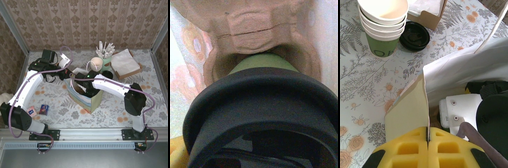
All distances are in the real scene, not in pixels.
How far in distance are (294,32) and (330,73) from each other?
2.89 inches

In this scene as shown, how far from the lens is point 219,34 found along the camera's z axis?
136mm

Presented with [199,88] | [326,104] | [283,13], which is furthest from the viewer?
[199,88]

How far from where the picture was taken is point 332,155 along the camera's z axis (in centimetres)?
5.9

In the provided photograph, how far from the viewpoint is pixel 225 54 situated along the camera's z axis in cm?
14.5

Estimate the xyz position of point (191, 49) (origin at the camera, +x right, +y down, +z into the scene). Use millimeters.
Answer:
(-70, -39, 158)

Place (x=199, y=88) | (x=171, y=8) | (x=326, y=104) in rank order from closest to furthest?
1. (x=326, y=104)
2. (x=171, y=8)
3. (x=199, y=88)

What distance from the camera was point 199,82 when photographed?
17.9 centimetres

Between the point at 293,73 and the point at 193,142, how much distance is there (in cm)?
6.2

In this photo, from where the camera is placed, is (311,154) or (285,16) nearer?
(311,154)

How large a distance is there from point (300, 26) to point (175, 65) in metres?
0.15

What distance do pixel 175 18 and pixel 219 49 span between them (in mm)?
54

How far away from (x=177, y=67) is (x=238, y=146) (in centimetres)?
14.5

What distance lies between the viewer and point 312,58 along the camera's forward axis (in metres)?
0.14

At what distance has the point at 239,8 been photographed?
12.5 centimetres

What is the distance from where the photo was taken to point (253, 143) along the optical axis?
0.07 meters

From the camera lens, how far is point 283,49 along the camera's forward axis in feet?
0.47

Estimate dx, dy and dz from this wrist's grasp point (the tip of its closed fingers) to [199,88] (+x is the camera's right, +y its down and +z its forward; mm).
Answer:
(-79, -29, 91)

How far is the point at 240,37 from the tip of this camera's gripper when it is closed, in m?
0.09

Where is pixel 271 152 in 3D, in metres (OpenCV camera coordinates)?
(0.009, 0.033, 0.066)

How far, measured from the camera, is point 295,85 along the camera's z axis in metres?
0.06

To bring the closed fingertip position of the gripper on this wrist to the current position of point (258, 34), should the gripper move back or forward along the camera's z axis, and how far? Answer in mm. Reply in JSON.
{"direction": "forward", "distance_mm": 33}

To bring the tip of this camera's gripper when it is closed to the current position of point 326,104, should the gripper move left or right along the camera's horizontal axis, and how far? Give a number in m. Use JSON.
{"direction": "right", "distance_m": 0.027}

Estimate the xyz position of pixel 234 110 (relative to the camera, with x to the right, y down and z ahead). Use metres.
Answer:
(-0.007, 0.011, 0.055)

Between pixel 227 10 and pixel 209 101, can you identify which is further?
pixel 227 10
